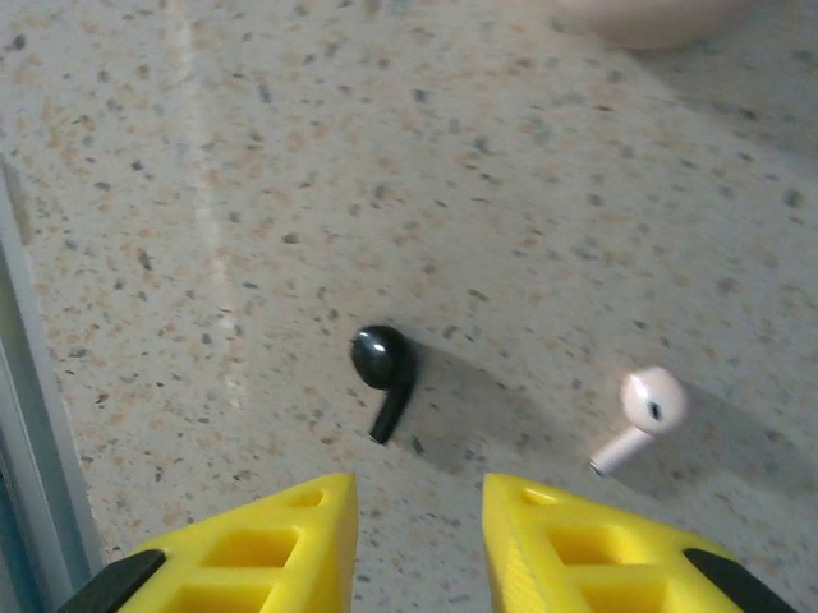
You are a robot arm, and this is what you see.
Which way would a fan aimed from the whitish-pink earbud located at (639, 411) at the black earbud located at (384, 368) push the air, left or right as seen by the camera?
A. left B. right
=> A
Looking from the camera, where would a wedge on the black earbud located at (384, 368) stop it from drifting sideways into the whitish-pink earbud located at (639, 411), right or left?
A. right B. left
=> A
